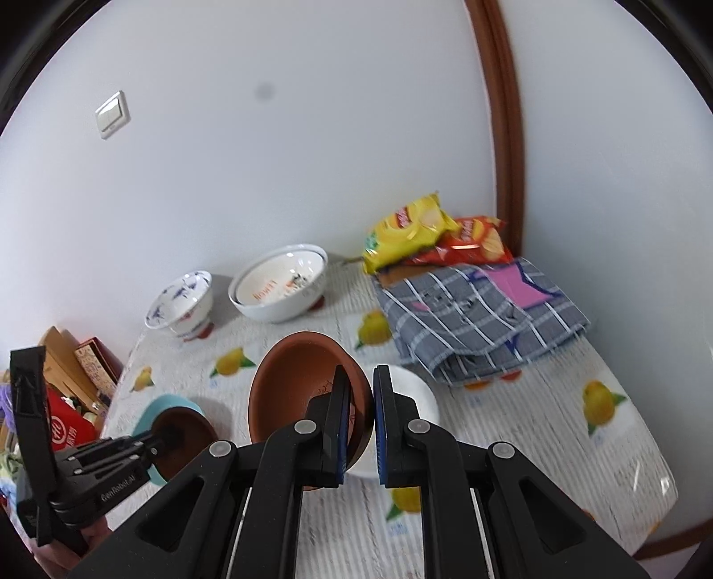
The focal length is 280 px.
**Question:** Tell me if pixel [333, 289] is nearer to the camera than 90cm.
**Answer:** yes

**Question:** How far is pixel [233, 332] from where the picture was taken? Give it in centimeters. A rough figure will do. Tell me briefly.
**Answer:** Relative to the camera, pixel [233, 332] sits at a depth of 48cm.

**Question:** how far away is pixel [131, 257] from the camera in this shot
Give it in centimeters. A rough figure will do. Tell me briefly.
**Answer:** The camera sees pixel [131, 257] at a depth of 49cm.

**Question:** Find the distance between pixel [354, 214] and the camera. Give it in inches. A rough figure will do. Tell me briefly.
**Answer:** In camera coordinates, pixel [354, 214] has a depth of 22in.

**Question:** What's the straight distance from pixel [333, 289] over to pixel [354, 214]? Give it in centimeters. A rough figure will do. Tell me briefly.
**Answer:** The 3D distance between pixel [333, 289] and pixel [354, 214] comes to 17cm.

